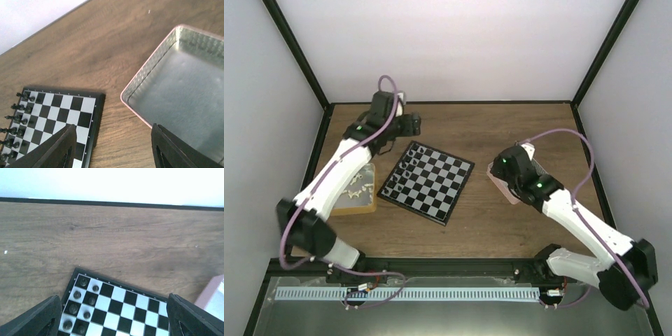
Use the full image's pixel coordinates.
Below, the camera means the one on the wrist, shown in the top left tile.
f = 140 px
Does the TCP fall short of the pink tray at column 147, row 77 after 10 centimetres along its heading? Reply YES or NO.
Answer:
YES
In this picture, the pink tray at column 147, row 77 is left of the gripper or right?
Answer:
right
